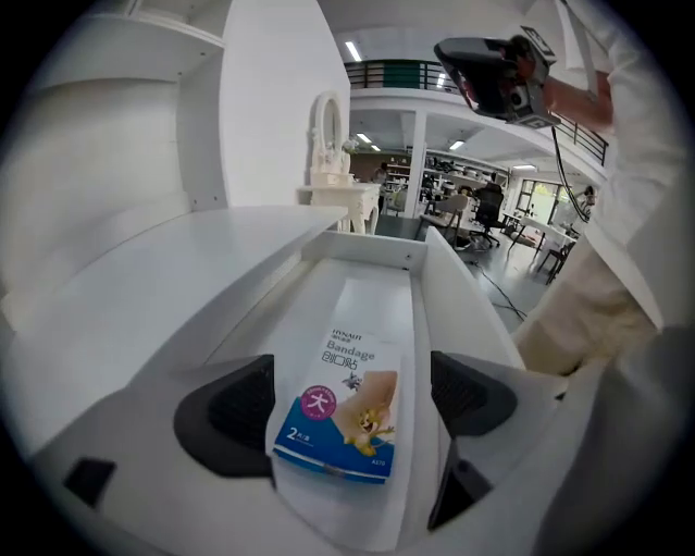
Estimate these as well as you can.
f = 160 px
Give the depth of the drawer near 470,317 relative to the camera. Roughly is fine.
13 centimetres

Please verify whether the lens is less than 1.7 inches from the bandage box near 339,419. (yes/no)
No

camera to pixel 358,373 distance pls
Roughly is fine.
15 centimetres

